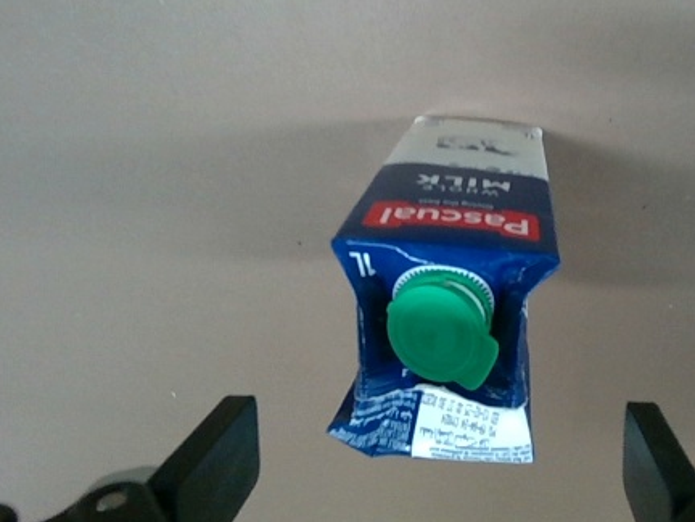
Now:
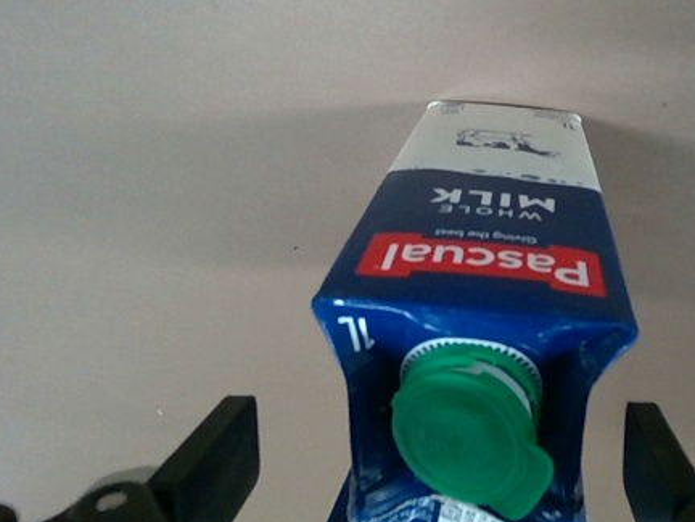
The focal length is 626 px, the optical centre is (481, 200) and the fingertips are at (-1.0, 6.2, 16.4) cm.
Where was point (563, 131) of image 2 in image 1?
[525, 139]
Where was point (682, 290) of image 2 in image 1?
[628, 277]
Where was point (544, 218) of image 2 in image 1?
[500, 194]
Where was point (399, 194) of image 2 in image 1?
[391, 178]
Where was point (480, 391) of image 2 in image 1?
[449, 298]
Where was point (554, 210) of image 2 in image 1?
[508, 189]
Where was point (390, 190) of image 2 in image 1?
[384, 176]
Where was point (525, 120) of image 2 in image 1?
[494, 131]
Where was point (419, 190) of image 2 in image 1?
[406, 176]
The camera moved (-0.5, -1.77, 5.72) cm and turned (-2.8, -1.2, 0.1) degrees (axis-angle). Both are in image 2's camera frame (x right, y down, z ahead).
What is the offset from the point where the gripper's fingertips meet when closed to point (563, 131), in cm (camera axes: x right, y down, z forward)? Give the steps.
Same point in image 1: (525, 139)
Lens distortion: small
With the camera's turn undone = (525, 139) rotated by (2.8, 1.2, -0.1) degrees = (538, 108)
Parallax in x = 538 - 563 = -25 px
Pixels from centre = 538 - 481 = 57 px
Depth = (focal length * move right - pixels from centre * move ahead) / parallax = (626 * (-0.5) - 57 * 5.72) / (-25) = (-313 - 326.04) / (-25) = -639.04 / (-25) = 25.6 cm
Right of the camera = (x - centre x) * depth / focal length = (563 - 481) * 25.6 / 626 = 3.4 cm
Down from the camera = (y - centre y) * depth / focal length = (131 - 200) * 25.6 / 626 = -2.8 cm
Offset = (right, down, depth) - fingertips = (3.4, -2.8, 25.6) - (-1.0, 6.2, 16.4) = (4.4, -9.0, 9.2) cm
Between the fingers? no
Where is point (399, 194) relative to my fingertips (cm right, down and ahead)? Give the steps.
Same point in image 1: (391, 178)
Lens distortion: small
With the camera's turn undone = (391, 178) rotated by (2.8, 1.2, -0.1) degrees = (404, 148)
Parallax in y = 148 - 194 = -46 px
Pixels from centre = 148 - 200 = -52 px
Depth = (focal length * move down - pixels from centre * move ahead) / parallax = (626 * (-1.77) - (-52) * 5.72) / (-46) = (-1108.02 - (-297.44)) / (-46) = -810.58 / (-46) = 17.6 cm
Right of the camera = (x - centre x) * depth / focal length = (399 - 481) * 17.6 / 626 = -2.3 cm
Down from the camera = (y - centre y) * depth / focal length = (194 - 200) * 17.6 / 626 = -0.2 cm
Offset = (right, down, depth) - fingertips = (-2.3, -0.2, 17.6) - (-1.0, 6.2, 16.4) = (-1.3, -6.4, 1.2) cm
Between the fingers? no
